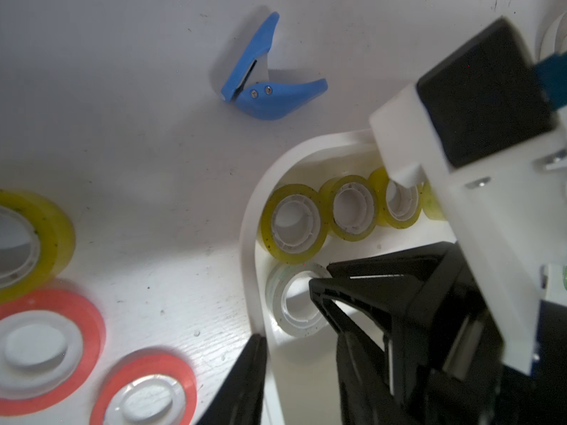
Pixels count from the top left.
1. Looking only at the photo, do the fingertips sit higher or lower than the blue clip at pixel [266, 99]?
In the photo, the fingertips appear lower than the blue clip at pixel [266, 99].
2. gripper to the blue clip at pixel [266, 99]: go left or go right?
To reach the blue clip at pixel [266, 99], the hand has to go left.
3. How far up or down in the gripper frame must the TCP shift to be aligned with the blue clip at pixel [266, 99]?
Looking through the wrist camera, the vertical separation between the gripper's forward line and the blue clip at pixel [266, 99] is 7.8 cm up.
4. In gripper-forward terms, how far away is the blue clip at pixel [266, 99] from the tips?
The approach-axis offset between the TCP and the blue clip at pixel [266, 99] is 9.1 cm.
